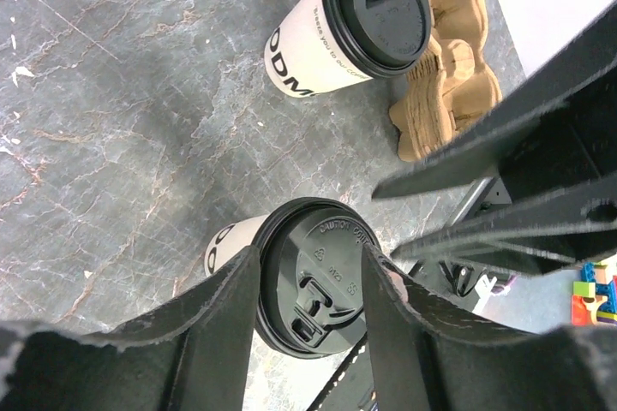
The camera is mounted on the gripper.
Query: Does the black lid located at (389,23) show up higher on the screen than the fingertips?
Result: Yes.
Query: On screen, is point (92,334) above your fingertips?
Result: No.
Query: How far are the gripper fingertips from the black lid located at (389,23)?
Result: The Euclidean distance from the gripper fingertips to the black lid located at (389,23) is 0.169 m.
